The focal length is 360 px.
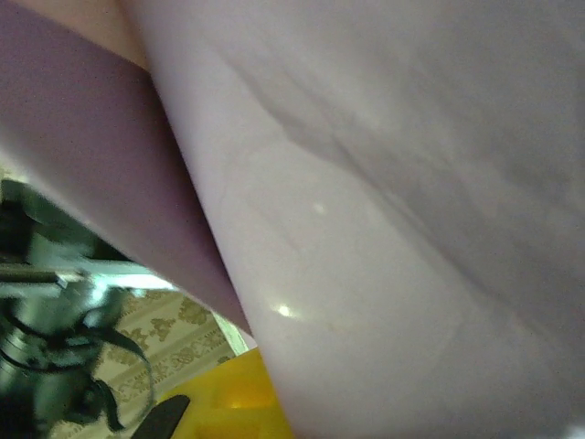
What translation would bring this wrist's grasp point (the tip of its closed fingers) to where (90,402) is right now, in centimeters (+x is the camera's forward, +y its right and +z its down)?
(13.0, -13.1, 8.0)

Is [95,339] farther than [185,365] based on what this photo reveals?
No

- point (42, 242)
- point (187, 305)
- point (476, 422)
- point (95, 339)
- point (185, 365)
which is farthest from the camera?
point (187, 305)

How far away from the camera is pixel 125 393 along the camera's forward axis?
0.61 m

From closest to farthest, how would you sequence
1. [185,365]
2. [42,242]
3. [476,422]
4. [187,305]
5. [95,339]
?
[476,422]
[42,242]
[95,339]
[185,365]
[187,305]

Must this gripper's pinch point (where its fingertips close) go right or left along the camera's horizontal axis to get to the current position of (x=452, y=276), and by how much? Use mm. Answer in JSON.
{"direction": "right", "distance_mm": 23}

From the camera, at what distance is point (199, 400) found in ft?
0.21

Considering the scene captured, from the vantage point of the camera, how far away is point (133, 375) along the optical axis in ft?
2.05

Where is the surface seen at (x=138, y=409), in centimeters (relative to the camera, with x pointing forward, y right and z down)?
(59.9, -26.6, 32.2)

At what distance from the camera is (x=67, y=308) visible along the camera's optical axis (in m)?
0.17

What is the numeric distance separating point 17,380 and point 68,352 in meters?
0.03

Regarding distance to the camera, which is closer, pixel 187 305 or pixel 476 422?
pixel 476 422

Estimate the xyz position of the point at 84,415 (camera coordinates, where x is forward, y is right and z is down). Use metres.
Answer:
(0.221, -0.132, 0.123)

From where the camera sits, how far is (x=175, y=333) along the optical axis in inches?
26.46

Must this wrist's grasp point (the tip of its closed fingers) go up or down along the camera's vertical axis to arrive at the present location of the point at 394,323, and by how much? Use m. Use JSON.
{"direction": "up", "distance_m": 0.019}

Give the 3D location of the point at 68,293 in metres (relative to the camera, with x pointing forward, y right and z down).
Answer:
(0.171, -0.110, 0.036)

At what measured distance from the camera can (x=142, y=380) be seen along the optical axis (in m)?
0.62

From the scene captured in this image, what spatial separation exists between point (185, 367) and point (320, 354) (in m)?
0.66

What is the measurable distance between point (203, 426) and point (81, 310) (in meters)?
0.15

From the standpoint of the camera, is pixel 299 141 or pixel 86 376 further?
pixel 86 376

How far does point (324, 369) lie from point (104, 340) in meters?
0.18

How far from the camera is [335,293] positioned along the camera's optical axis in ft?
0.20

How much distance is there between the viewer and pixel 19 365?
0.18m

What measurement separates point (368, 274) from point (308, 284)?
11 millimetres

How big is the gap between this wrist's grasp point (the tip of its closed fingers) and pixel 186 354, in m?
0.63

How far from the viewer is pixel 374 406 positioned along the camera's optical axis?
0.06 meters
